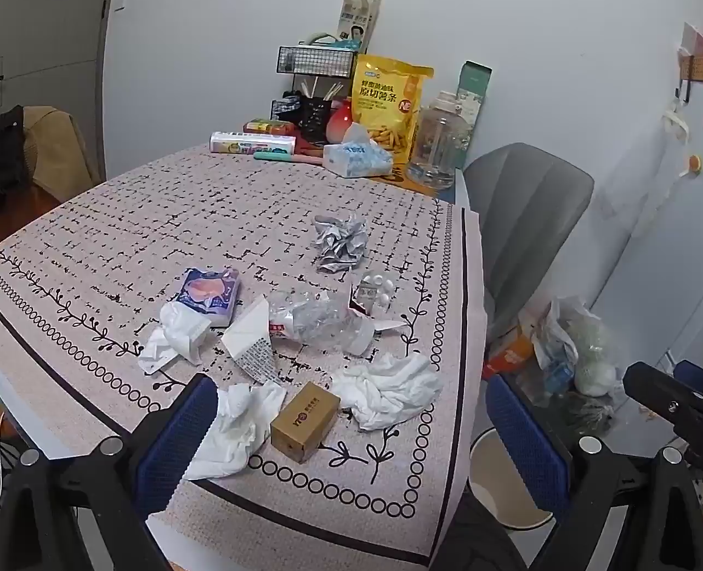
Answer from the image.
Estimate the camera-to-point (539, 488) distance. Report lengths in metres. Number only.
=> 0.066
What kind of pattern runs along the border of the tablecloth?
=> The border has dark lines, a row of small circles and leafy vine sprigs.
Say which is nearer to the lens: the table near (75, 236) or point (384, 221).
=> table near (75, 236)
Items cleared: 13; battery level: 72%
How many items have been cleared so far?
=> 13 items
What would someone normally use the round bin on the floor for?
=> It is normally used for holding trash.
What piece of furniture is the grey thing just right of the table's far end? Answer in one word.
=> Chair
